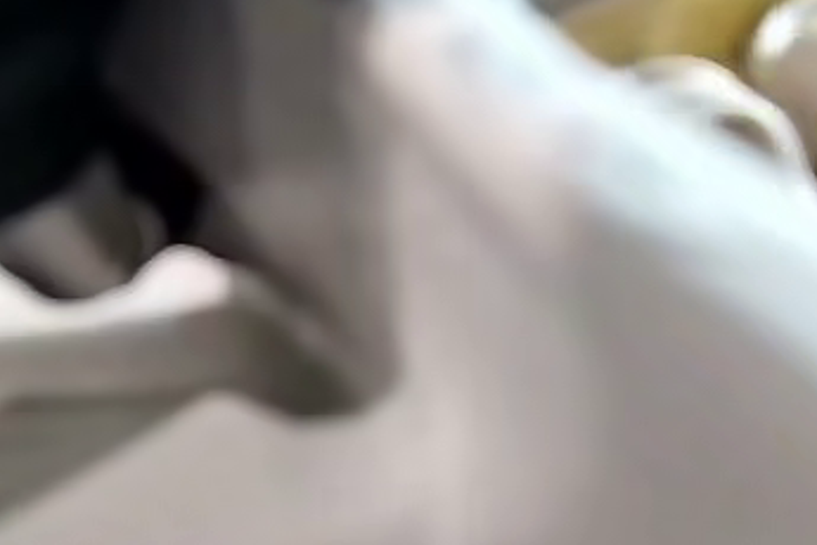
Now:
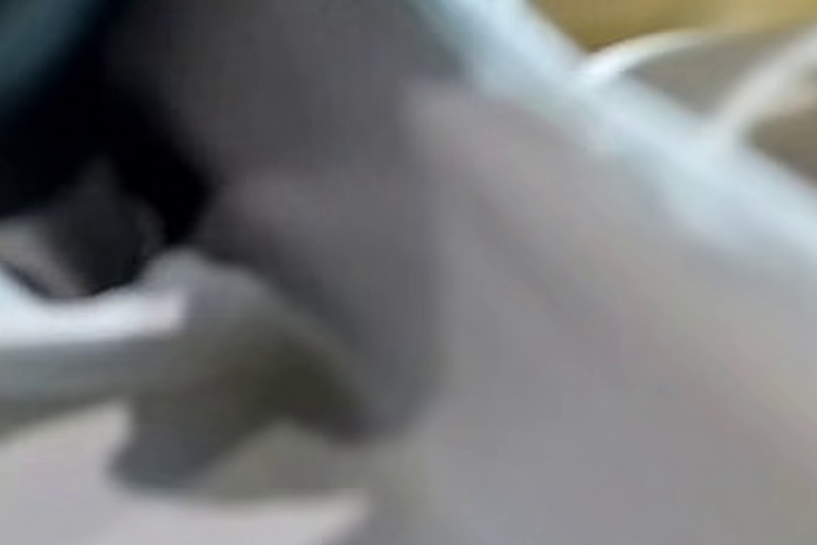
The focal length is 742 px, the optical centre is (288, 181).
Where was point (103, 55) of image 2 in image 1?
on the gripper
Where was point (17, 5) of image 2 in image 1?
on the gripper
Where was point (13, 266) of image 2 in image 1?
on the gripper
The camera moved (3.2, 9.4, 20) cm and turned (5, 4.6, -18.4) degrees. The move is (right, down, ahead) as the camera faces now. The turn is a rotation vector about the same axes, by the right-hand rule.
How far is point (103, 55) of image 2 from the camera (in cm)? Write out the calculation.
In image 1: it moves with the camera, so can't triangulate
Depth by eye ≈ 8.0 cm
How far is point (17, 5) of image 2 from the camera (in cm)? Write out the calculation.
In image 1: it moves with the camera, so can't triangulate
Depth by eye ≈ 6.4 cm
